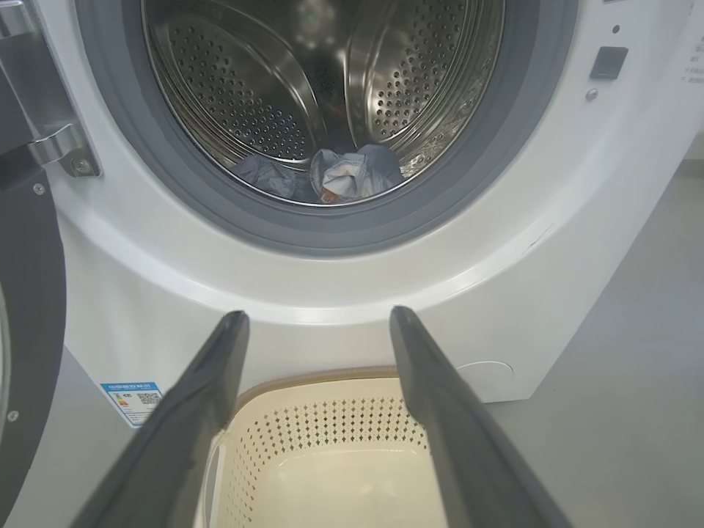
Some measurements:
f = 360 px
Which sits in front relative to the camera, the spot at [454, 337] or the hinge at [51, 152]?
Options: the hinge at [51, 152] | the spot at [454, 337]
the hinge at [51, 152]
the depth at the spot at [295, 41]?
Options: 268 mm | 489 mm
489 mm
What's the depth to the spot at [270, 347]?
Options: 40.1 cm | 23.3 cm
40.1 cm
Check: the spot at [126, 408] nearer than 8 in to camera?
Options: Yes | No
No
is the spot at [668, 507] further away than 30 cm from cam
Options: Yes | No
Yes
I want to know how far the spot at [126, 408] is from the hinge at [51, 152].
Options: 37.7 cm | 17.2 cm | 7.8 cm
37.7 cm
